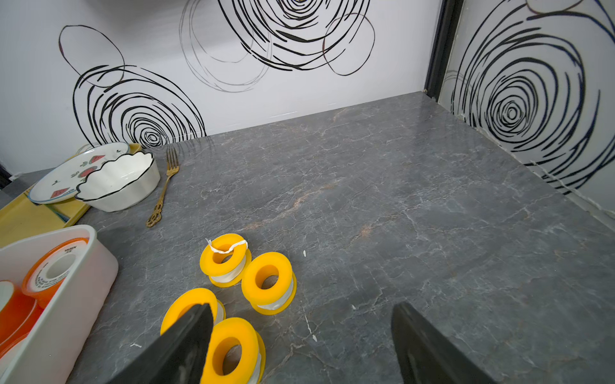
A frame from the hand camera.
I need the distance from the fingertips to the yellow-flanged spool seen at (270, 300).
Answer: Distance is 5 inches.
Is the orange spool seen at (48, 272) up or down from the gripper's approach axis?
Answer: Shift down.
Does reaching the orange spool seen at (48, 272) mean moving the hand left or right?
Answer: Left.
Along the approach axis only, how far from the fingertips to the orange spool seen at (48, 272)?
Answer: Roughly 5 inches.
